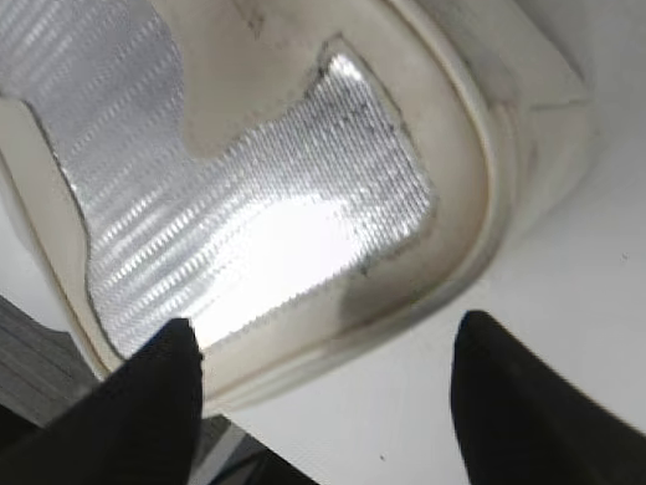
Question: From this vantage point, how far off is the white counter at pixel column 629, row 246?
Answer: 0.225 meters

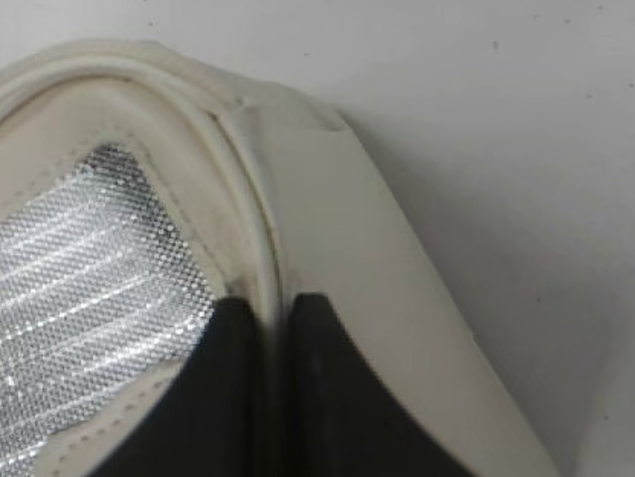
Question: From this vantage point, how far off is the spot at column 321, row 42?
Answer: 0.249 meters

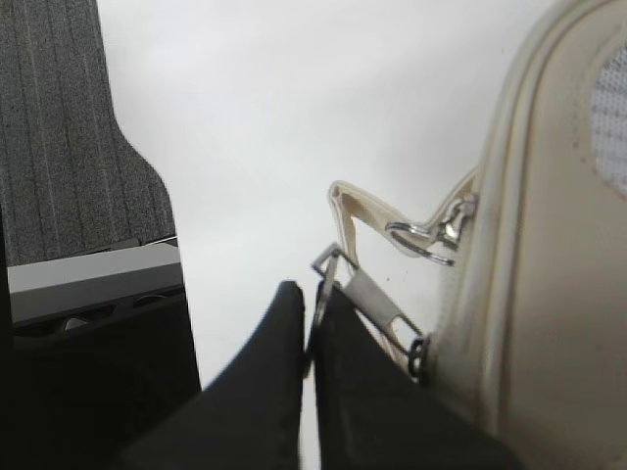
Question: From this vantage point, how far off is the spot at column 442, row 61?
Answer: 0.241 meters

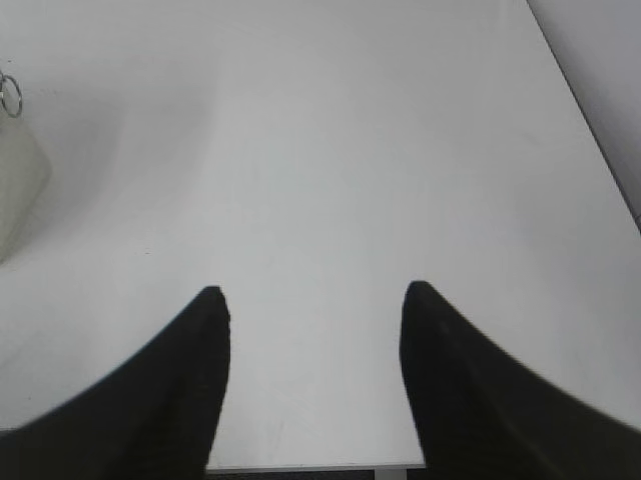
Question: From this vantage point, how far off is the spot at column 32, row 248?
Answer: 0.382 meters

